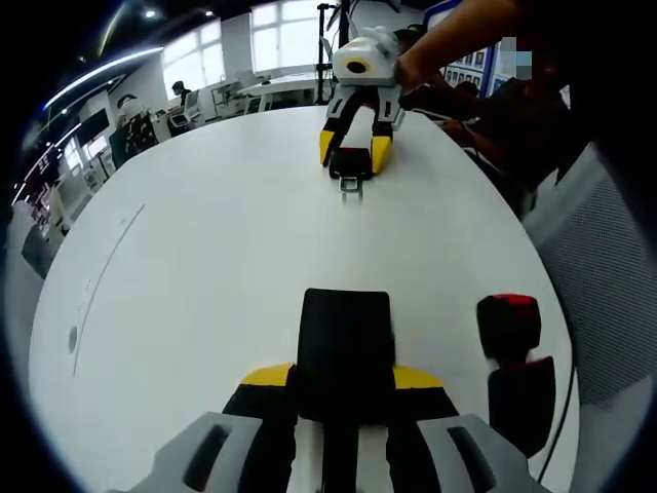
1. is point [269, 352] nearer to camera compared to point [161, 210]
Yes.
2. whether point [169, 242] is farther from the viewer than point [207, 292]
Yes.
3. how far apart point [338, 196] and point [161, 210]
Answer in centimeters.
24.3
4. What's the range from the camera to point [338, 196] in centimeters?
22.0
